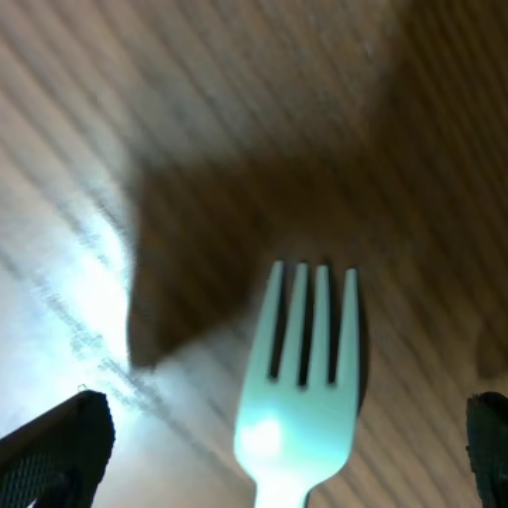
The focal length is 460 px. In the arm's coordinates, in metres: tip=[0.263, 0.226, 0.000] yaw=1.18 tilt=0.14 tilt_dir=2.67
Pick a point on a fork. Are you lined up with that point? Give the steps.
Fork: at (295, 428)
Going straight down, the gripper lands at: (277, 412)
Offset right in the image ~ 0.004 m
Offset up in the image ~ -0.004 m
Image right, in the arm's axes = (cos(yaw), sin(yaw)) = (cos(1.18), sin(1.18)) = (0.381, 0.925)
Image up, in the arm's axes = (-sin(yaw), cos(yaw)) = (-0.925, 0.381)
Move = offset right * image right + offset up * image up = 0.004 * (0.381, 0.925) + (-0.004) * (-0.925, 0.381) = (0.005, 0.002) m
Target = tip + move = (0.263, 0.226) + (0.005, 0.002) = (0.268, 0.228) m
Distance to move = sqrt(0.005**2 + 0.002**2) = 0.005 m
Lined up (within 0.02 m)? 0.005 < 0.02, so yes
